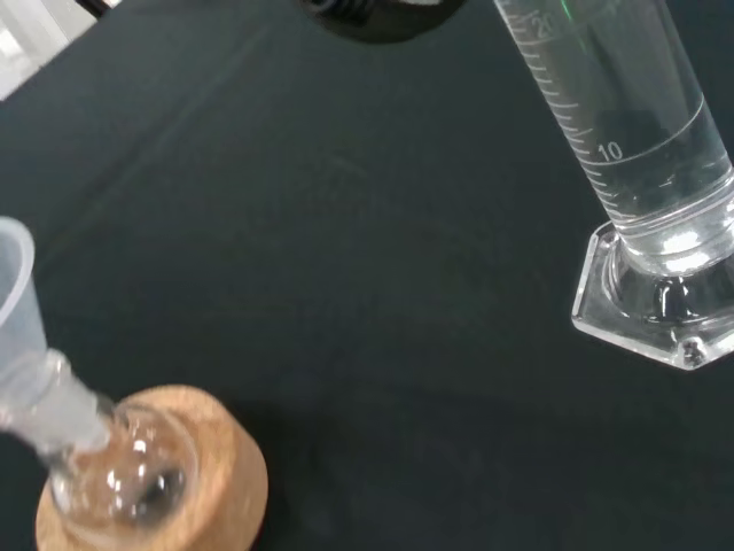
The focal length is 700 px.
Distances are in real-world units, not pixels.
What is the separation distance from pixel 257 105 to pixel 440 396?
282mm

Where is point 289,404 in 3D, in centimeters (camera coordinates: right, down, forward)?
(-3.3, 5.3, 29.1)

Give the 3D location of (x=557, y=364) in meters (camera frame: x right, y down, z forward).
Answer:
(0.070, 0.033, 0.263)

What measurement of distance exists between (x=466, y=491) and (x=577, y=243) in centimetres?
11.9

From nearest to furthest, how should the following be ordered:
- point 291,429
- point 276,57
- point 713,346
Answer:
1. point 713,346
2. point 291,429
3. point 276,57

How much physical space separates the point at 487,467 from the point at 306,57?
1.142 feet

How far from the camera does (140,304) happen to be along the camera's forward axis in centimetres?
36.8

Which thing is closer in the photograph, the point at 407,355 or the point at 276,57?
the point at 407,355

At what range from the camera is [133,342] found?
349 millimetres

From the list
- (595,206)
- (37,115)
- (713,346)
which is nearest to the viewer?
(713,346)

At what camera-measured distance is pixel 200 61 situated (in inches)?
21.77

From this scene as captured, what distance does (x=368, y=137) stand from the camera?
40.6 centimetres

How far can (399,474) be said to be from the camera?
0.830ft

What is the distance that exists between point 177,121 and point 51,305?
16.9 centimetres

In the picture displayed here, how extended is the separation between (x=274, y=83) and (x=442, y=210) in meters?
0.205

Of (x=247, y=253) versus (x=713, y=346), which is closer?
(x=713, y=346)

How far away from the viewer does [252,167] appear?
42.4 cm

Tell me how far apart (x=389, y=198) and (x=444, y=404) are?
0.132m

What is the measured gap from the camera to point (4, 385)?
0.180m

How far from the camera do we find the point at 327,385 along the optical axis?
291 millimetres

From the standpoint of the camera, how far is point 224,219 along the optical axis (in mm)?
396

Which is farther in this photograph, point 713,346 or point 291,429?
point 291,429

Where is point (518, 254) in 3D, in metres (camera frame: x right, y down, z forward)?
(0.065, -0.010, 0.307)
